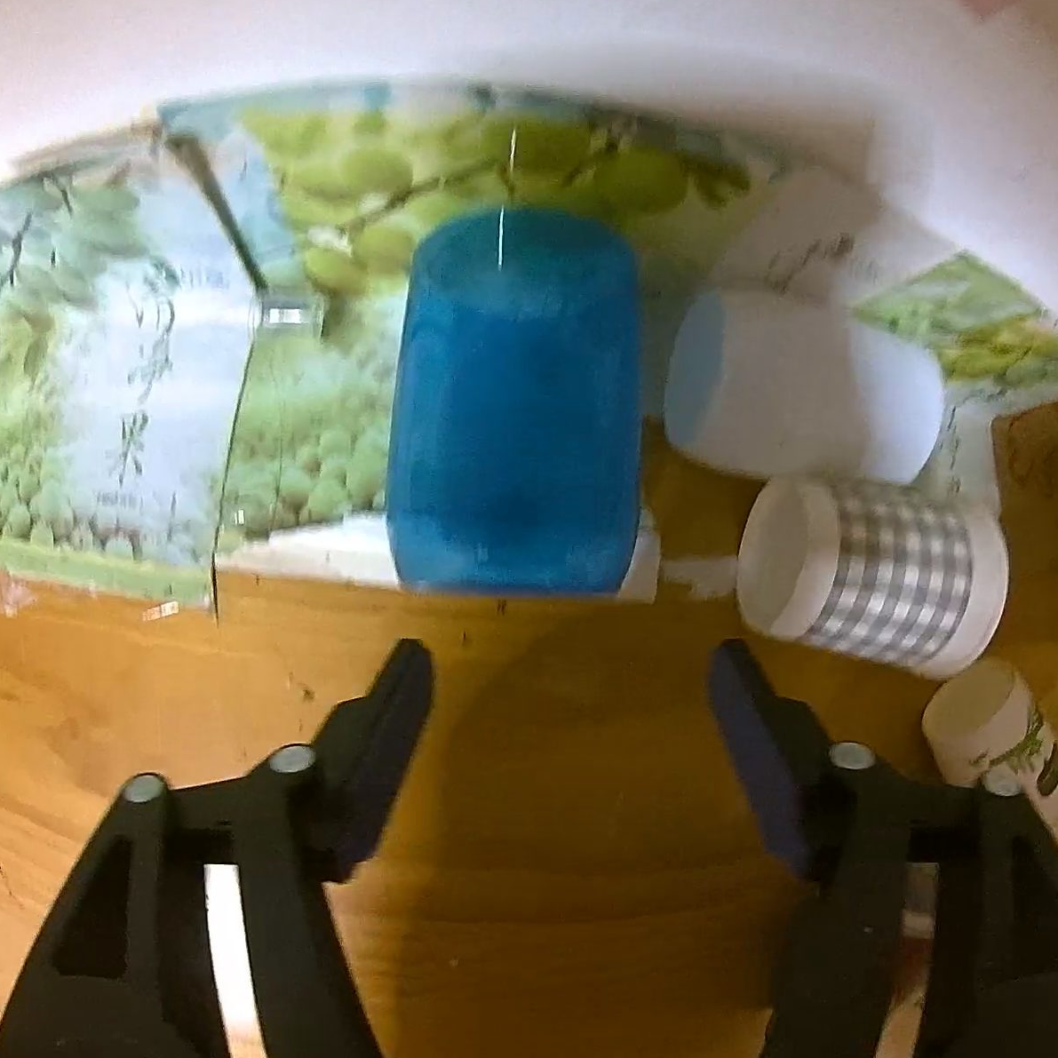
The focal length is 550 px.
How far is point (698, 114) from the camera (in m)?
0.095
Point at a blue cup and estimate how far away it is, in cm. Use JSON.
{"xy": [513, 450], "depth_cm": 13.1}
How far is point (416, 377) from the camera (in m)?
0.136
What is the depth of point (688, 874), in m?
0.170
